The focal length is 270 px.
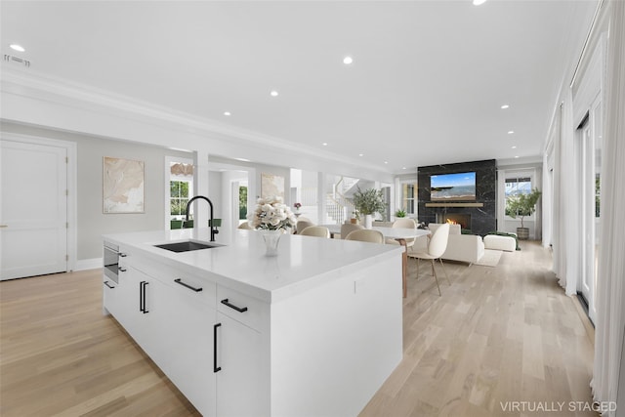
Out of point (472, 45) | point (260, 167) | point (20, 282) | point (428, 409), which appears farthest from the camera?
point (260, 167)

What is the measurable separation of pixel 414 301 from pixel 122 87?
15.0ft

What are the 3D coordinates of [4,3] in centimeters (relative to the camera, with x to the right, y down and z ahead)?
(-242, -161, 210)

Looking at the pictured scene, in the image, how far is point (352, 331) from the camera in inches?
53.4

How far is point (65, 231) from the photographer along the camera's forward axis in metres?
4.30

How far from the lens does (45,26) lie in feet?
7.80

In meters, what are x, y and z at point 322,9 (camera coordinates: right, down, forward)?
(0.08, -1.59, 2.13)

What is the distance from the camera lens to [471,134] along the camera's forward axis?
5848mm

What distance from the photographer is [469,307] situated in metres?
2.89

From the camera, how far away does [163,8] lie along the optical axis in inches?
83.7

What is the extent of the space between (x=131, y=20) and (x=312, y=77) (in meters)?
1.83

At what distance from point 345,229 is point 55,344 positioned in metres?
3.27

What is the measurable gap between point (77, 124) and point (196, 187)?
6.27 ft

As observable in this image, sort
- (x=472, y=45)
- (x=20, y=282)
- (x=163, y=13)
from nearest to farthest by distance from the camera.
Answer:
(x=163, y=13) < (x=472, y=45) < (x=20, y=282)

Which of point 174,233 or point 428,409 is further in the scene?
point 174,233

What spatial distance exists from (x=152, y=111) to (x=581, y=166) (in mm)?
5980

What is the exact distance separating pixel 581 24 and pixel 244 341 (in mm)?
3533

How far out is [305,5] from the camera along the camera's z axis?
6.87ft

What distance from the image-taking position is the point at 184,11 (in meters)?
2.15

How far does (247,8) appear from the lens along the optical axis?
2125 mm

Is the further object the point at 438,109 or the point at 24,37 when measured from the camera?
the point at 438,109

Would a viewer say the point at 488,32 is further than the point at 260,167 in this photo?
No

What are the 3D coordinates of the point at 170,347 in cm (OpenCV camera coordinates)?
(-81, 79, 151)
